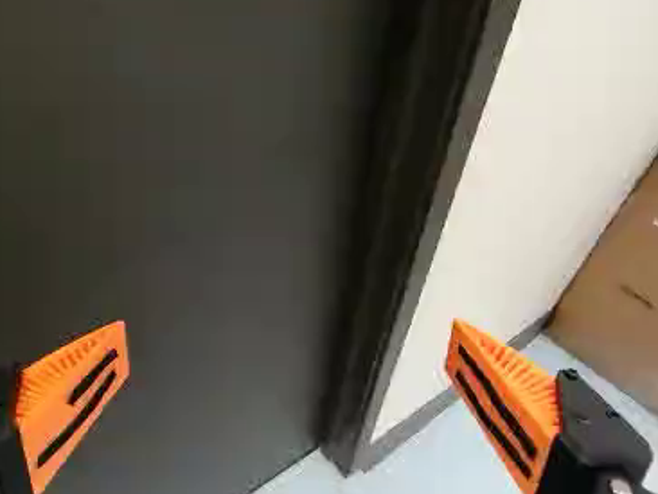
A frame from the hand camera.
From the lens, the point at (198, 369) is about 53.2 centimeters away.
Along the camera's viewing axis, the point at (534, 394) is 14.2 centimeters out.
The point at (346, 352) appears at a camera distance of 72.2 centimeters.
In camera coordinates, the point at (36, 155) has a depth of 27.0 centimeters.
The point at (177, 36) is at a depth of 28.1 centimeters.
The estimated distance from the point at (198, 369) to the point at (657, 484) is 103.6 centimeters.
